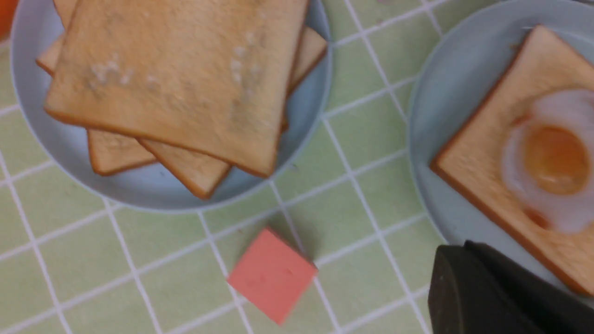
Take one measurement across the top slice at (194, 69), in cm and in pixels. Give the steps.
Real size ≈ 12.4 cm
Opposite edges: (64, 43), (287, 88)
Size in pixels = √((287 − 64)² + (88 − 43)²) = 227 px
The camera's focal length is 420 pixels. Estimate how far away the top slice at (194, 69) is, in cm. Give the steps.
Distance from the camera = focal length × real size / size in pixels = 420 × 12.4 / 227 = 22.9 cm
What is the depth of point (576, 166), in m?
0.240
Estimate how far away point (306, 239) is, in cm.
26.8
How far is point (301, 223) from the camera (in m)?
0.270
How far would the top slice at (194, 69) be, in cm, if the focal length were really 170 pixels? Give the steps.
Distance from the camera = focal length × real size / size in pixels = 170 × 12.4 / 227 = 9.3 cm
